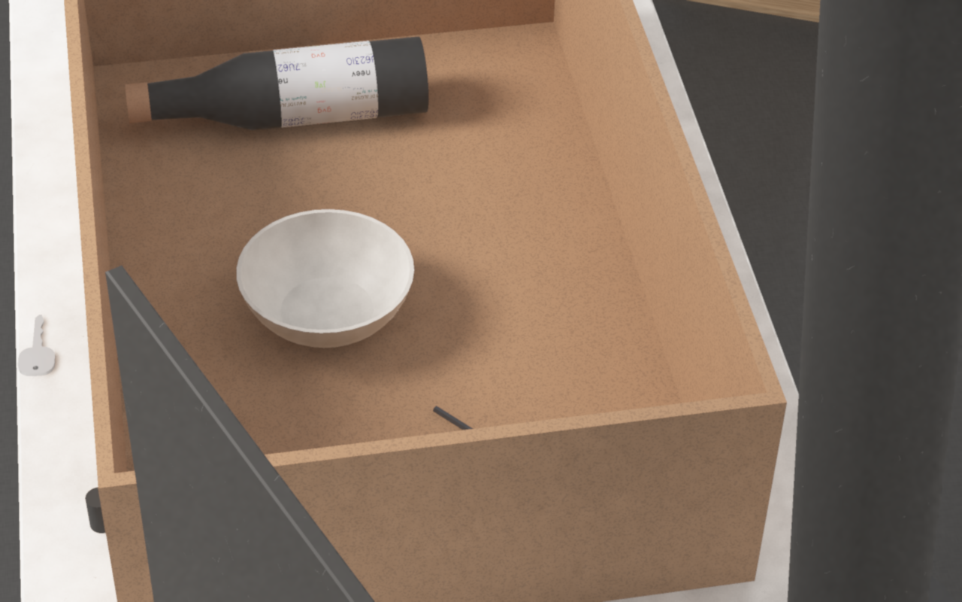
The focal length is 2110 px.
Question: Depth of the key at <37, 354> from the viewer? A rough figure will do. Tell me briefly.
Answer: Estimated at 1.5 metres.

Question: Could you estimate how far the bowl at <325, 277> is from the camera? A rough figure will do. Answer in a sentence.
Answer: The depth is 1.5 metres.

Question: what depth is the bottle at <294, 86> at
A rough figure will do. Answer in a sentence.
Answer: I'd say 1.6 metres.

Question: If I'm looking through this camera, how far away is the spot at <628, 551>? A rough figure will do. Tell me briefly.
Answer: Looks like 1.3 metres.

